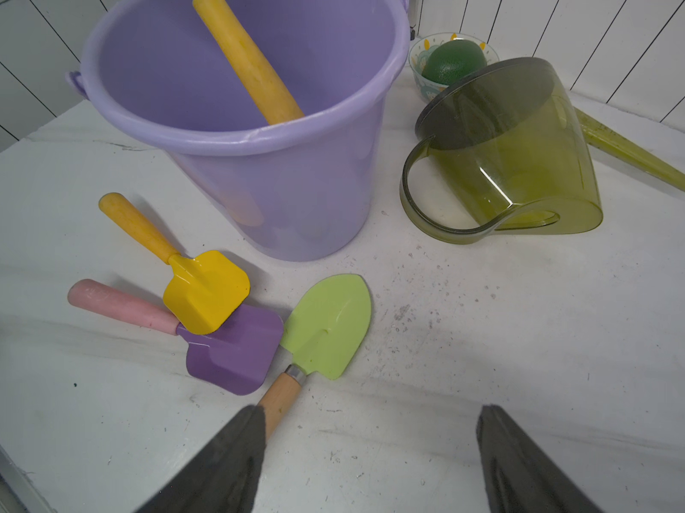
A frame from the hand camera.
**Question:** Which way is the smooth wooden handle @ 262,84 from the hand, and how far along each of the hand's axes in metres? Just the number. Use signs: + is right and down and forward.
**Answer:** [-0.071, -0.098, +0.146]

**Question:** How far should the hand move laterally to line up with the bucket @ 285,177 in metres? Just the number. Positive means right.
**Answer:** -0.056

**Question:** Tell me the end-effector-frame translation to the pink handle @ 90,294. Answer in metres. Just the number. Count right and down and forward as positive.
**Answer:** [-0.262, +0.061, +0.159]

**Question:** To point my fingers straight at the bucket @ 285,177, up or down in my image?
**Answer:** up

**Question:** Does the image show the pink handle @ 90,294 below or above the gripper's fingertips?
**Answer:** above

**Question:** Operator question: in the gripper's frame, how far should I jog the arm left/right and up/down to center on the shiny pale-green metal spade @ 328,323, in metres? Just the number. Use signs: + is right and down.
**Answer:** [-0.045, +0.094]

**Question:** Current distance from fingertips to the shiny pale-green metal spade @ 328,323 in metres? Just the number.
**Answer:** 0.194

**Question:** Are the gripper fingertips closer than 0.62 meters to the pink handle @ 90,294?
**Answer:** yes

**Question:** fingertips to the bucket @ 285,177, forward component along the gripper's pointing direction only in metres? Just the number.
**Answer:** 0.120

